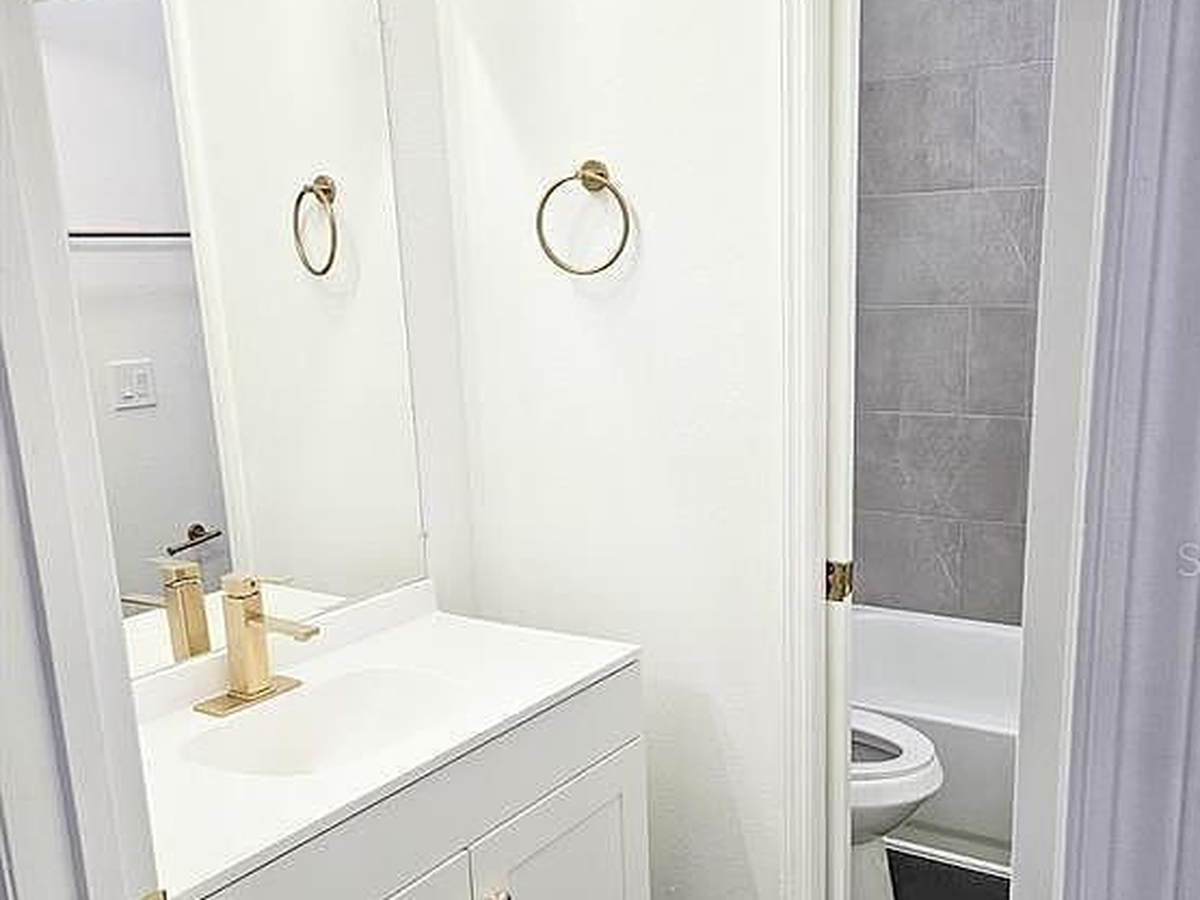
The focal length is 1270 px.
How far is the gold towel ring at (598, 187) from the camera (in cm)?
204.9
